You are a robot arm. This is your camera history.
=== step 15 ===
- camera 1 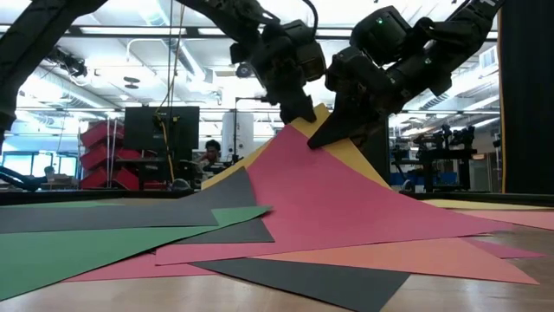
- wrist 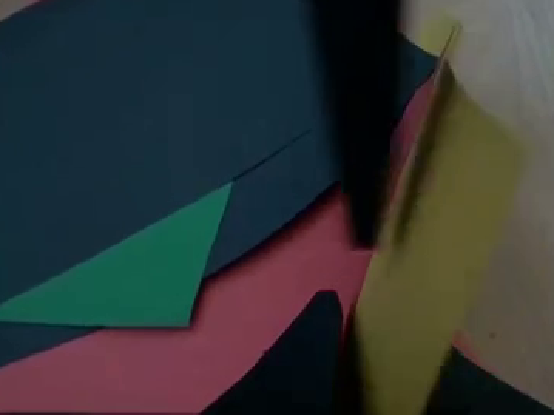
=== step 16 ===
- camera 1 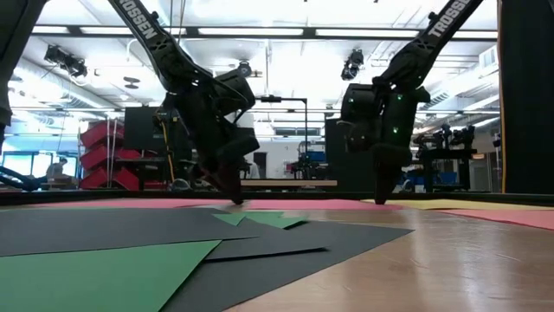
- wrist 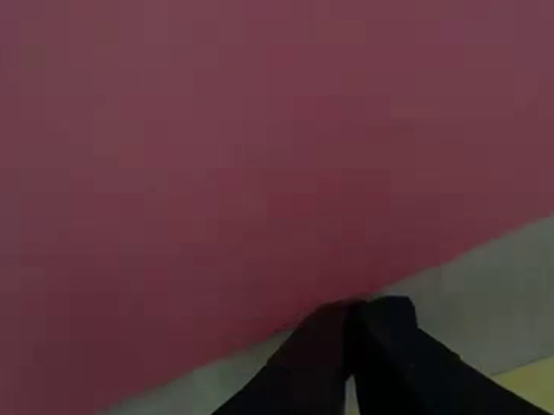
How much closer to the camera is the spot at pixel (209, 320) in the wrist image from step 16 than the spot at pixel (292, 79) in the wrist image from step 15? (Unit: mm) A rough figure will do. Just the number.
183
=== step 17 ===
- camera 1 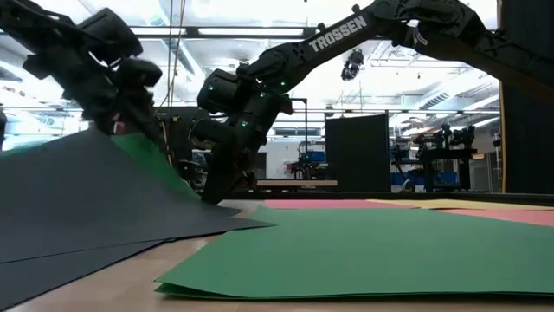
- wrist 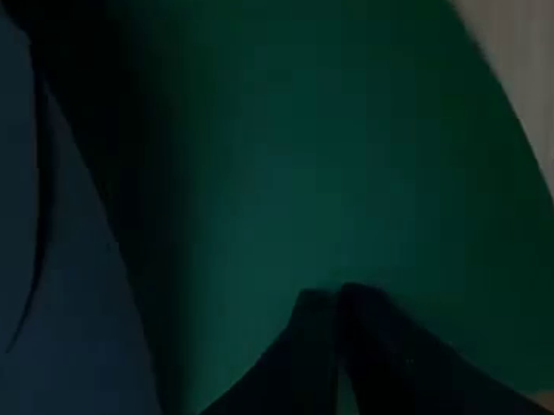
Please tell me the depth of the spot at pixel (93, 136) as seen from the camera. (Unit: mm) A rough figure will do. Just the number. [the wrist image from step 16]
105
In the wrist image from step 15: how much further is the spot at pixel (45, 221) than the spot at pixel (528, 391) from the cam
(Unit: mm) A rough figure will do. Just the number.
117
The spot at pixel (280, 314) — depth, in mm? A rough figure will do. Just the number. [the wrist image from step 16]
106
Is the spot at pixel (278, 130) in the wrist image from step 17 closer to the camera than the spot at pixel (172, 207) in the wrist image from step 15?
yep
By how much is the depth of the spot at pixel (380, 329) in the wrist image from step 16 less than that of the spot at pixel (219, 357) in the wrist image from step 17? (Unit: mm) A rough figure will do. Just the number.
36
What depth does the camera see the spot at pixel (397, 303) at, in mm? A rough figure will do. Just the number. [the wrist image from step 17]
107
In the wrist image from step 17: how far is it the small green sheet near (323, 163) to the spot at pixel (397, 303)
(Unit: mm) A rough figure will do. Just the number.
35
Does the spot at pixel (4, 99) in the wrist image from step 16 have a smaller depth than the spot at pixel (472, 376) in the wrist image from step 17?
nope
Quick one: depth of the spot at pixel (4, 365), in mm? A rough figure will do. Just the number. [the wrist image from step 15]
232
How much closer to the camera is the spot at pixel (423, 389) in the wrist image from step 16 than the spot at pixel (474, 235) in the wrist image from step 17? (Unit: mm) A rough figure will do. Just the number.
45
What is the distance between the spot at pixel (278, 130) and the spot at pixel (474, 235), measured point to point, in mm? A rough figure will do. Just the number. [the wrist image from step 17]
50
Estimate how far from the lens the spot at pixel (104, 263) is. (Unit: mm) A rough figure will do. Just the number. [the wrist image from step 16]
108
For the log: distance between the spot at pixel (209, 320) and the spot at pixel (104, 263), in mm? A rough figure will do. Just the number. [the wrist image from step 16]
26
